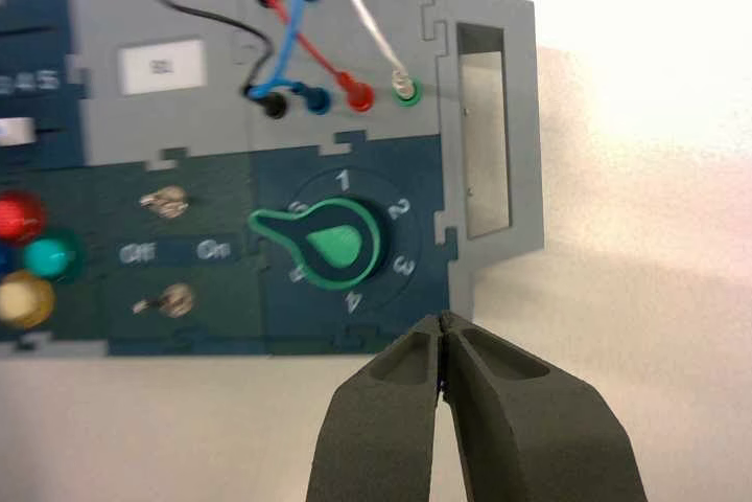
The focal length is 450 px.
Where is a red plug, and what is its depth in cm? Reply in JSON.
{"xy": [359, 93], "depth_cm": 21.8}
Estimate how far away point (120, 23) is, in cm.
24.3
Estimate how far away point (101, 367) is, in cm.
35.5
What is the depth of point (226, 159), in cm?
23.7
